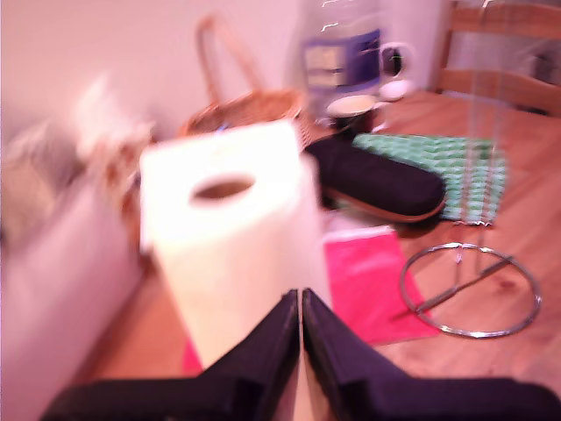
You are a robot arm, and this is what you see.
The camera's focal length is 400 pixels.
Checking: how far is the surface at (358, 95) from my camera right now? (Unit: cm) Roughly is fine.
78
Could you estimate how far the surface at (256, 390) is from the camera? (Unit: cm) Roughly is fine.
7
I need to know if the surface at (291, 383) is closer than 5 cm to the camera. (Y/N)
N
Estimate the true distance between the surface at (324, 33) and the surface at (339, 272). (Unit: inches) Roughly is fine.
19
